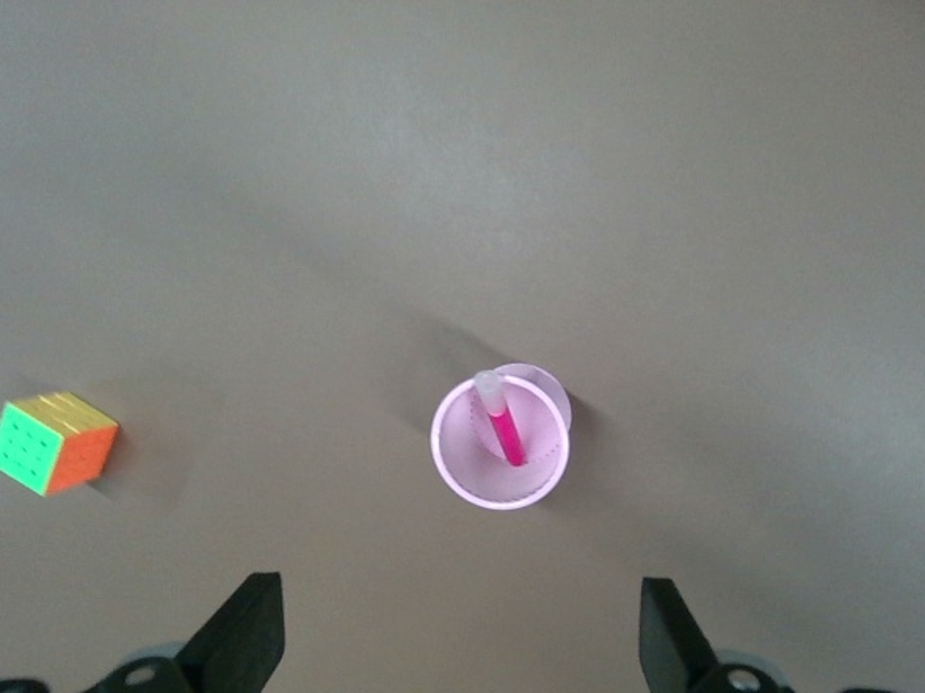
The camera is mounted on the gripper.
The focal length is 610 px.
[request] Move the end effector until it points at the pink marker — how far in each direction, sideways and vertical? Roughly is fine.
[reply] Right by 4 mm; up by 38 mm.
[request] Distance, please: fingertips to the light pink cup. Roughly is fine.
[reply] Approximately 283 mm.
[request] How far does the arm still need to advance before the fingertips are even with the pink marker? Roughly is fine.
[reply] Approximately 216 mm.
